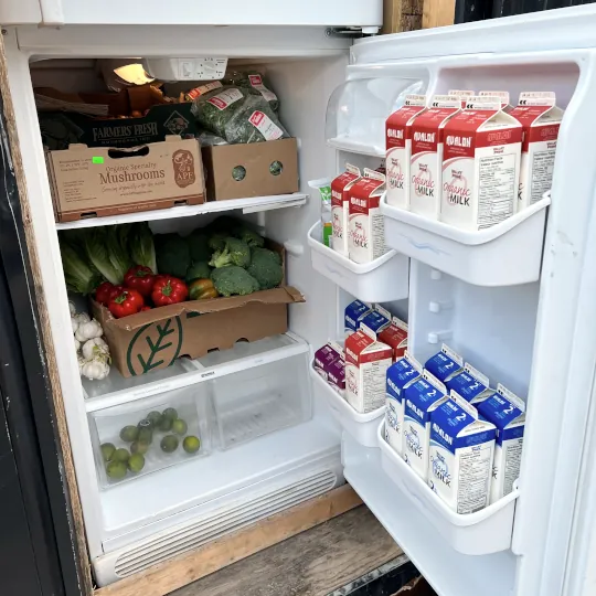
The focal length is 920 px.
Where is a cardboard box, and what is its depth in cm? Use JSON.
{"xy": [125, 178], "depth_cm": 206.5}
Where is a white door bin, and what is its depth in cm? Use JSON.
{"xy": [471, 248], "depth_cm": 150.5}
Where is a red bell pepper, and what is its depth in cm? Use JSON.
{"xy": [169, 291], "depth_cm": 234.3}
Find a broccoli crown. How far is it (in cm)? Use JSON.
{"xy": [233, 281], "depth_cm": 235.6}
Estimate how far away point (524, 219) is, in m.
1.465
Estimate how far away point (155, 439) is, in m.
2.398
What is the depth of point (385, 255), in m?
1.816
